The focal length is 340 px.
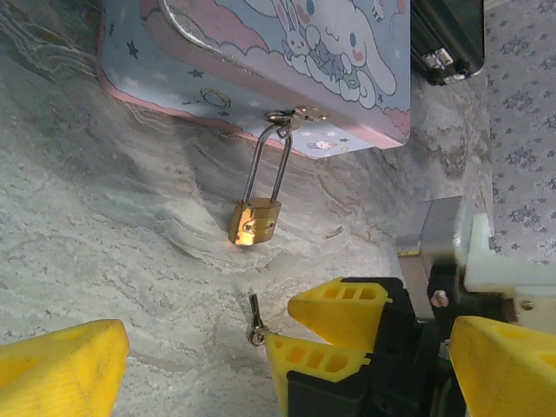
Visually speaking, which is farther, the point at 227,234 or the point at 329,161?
the point at 329,161

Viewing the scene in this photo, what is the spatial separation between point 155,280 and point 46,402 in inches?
4.46

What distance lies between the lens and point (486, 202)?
58.2 centimetres

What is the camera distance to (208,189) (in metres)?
0.201

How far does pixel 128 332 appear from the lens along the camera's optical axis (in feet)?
0.540

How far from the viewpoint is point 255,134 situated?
0.701 feet

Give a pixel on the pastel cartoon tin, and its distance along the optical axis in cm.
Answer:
(261,52), 13.5 cm

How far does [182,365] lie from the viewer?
183 mm

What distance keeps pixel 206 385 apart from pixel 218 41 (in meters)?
0.176

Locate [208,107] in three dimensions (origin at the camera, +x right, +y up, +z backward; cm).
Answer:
(-3.7, 5.2, -17.3)

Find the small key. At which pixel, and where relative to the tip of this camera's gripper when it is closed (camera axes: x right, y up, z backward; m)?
[254, 320], offset (-0.019, -0.036, -0.126)

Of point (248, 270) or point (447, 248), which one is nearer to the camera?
point (447, 248)

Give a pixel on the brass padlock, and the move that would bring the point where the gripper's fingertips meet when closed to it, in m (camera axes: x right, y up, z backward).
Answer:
[254, 223], offset (-0.017, 0.026, -0.108)

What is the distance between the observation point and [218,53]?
4.77 inches

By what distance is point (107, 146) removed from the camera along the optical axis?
0.535ft

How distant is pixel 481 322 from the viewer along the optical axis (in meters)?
0.083

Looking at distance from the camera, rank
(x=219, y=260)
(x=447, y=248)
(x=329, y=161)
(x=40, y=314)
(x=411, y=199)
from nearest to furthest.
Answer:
(x=447, y=248), (x=40, y=314), (x=219, y=260), (x=329, y=161), (x=411, y=199)

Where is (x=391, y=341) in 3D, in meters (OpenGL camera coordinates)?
(0.058, -0.070, -0.179)

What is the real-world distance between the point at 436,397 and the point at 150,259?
146 millimetres

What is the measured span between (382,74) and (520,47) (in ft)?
2.252
